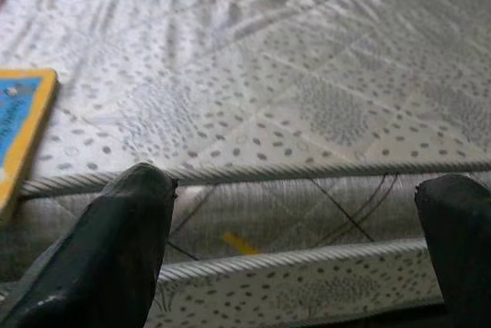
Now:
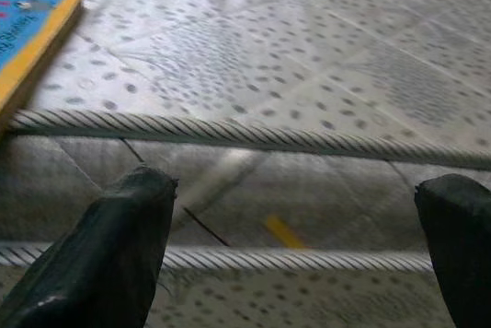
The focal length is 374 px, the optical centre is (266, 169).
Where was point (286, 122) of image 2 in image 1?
[229, 159]
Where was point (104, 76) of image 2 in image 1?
[84, 143]
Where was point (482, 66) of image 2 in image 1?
[391, 85]
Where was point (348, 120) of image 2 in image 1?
[278, 150]
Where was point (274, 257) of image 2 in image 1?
[234, 263]
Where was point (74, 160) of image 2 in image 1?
[71, 212]
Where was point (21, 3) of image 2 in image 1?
[9, 89]
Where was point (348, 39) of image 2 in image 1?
[279, 77]
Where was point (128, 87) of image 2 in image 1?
[104, 149]
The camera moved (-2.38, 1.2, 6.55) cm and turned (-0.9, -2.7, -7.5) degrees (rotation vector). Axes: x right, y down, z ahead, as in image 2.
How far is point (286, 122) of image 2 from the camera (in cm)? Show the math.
Match in image 1: (229, 159)
Lens distortion: small
Without the rotation = (229, 159) rotated by (0.9, 2.7, 7.5) degrees = (249, 150)
Parallax in x = 249 - 286 = -37 px
Pixels from centre = 249 - 266 = -17 px
Depth = (focal length * move right - pixels from centre * move ahead) / parallax = (374 * (-2.38) - (-17) * 6.55) / (-37) = (-890.12 - (-111.35)) / (-37) = -778.77 / (-37) = 21.0 cm
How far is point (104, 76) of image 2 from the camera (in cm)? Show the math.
Match in image 1: (84, 143)
Lens distortion: small
Without the rotation = (84, 143) rotated by (0.9, 2.7, 7.5) degrees = (110, 116)
Parallax in y = 116 - 76 = 40 px
Pixels from centre = 116 - 169 = -53 px
Depth = (focal length * move down - pixels from centre * move ahead) / parallax = (374 * 1.2 - (-53) * 6.55) / 40 = (448.8 - (-347.15)) / 40 = 795.95 / 40 = 19.9 cm
